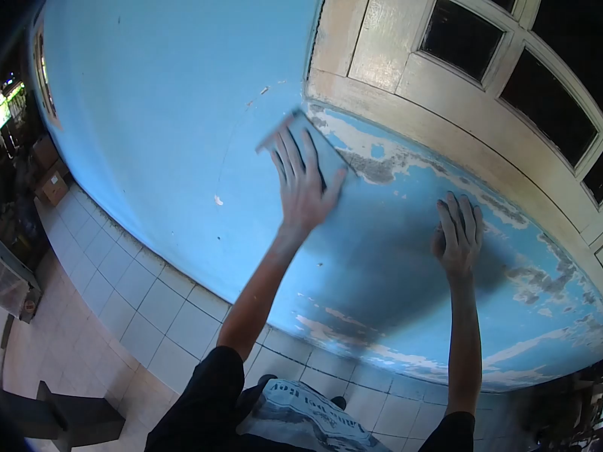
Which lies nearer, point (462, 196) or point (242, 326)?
point (462, 196)

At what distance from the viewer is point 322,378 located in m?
1.23

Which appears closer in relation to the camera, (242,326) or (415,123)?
(415,123)

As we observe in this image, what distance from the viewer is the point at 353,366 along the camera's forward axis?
1299 mm

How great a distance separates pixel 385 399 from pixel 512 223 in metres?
1.47

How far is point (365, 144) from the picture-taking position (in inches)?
11.53

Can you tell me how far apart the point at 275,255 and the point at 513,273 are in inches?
18.14

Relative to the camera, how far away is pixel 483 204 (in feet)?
0.86

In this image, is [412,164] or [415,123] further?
[412,164]

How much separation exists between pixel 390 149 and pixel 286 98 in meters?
0.16

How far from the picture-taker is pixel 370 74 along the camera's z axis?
0.720 ft

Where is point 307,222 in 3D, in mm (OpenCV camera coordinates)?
(10, -5, 365)

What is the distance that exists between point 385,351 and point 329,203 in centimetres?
92.8

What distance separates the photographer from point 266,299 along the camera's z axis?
362mm

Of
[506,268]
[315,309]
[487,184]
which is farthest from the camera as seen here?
[315,309]

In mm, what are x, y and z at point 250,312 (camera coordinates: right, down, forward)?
(-83, 137, 345)

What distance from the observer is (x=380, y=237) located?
0.41 meters

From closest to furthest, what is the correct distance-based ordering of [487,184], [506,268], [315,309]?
[487,184], [506,268], [315,309]

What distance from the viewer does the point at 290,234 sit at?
1.202 feet

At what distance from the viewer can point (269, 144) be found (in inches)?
13.94

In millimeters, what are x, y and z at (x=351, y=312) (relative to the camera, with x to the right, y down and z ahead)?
(167, 296, 740)

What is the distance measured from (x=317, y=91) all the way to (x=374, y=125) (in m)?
0.09

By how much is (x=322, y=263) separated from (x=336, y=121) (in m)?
0.37
